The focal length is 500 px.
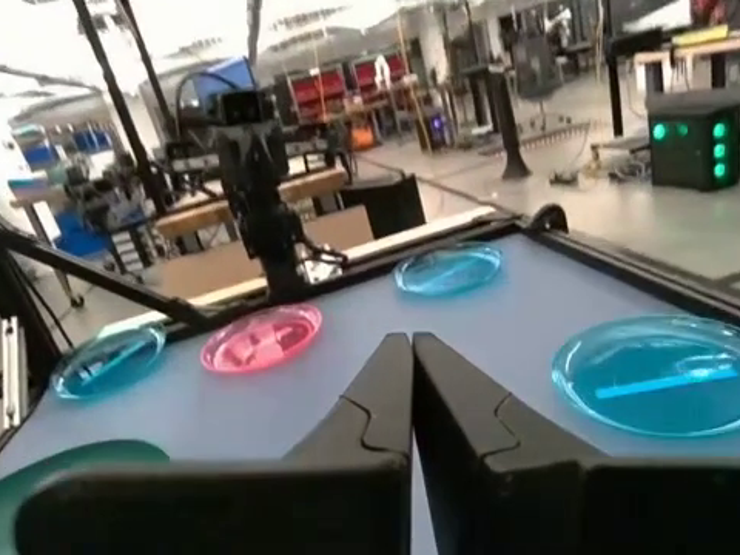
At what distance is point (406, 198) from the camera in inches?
104.93

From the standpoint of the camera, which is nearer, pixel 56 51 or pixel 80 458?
pixel 80 458

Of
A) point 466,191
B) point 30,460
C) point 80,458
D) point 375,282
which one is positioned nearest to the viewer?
point 80,458

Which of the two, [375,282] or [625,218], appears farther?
[625,218]

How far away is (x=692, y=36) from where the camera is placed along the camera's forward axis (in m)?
2.858

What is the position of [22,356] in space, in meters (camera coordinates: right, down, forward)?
(-0.467, 0.107, 0.667)

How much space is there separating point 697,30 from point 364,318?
3.334 metres

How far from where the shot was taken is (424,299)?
2.081 ft

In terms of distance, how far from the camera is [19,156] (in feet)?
13.749

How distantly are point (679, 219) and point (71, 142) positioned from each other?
4.587 m

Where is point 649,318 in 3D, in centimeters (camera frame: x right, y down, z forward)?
(25.3, 3.7, 45.3)

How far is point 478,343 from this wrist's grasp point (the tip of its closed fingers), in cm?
41.1

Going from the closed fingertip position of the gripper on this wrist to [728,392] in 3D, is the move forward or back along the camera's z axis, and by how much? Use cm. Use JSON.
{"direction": "forward", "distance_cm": 24.1}

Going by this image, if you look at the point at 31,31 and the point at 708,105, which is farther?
the point at 31,31

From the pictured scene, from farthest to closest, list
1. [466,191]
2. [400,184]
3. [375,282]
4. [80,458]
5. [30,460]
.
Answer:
1. [466,191]
2. [400,184]
3. [375,282]
4. [30,460]
5. [80,458]

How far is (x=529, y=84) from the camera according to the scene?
485.7 cm

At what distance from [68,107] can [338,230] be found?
3590 millimetres

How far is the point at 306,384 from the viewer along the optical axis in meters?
0.519

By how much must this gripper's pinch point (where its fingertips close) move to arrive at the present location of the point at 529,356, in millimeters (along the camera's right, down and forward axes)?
(136, 54, 350)

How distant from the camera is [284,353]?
578 mm

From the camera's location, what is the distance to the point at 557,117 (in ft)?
15.513

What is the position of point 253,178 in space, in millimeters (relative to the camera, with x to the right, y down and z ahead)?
(-128, -109, 552)

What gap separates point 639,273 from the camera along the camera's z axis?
0.524 m

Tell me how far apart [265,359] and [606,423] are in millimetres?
370

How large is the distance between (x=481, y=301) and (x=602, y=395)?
22.0 cm

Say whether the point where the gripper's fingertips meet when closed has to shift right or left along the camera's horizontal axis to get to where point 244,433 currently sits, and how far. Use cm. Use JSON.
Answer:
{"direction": "left", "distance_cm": 12.7}

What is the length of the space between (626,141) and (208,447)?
376.7 cm
